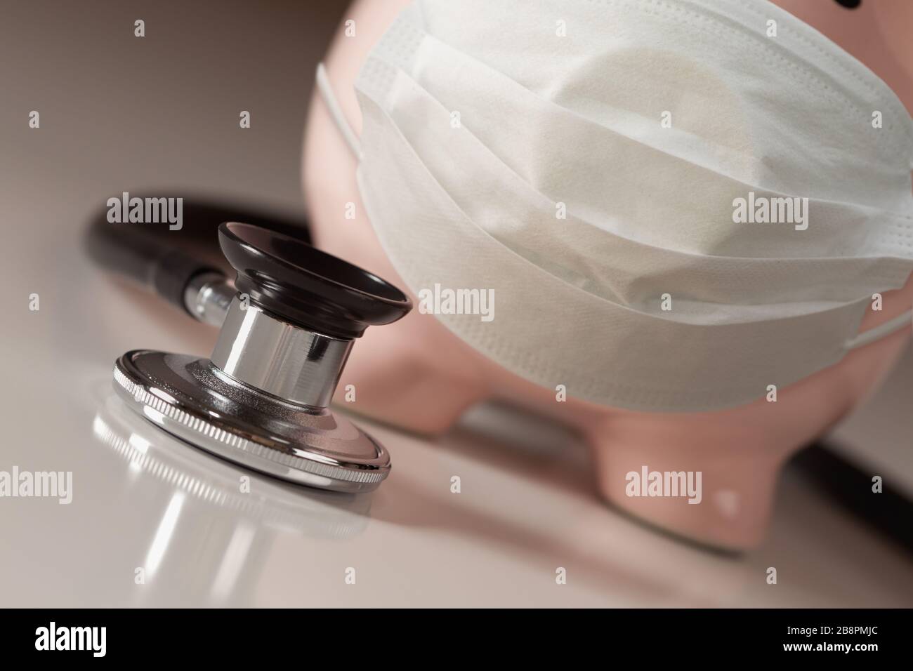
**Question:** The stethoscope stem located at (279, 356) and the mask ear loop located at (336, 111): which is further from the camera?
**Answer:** the mask ear loop

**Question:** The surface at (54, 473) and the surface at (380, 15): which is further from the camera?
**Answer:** the surface at (380, 15)

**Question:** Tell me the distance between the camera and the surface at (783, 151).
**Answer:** 0.256 m

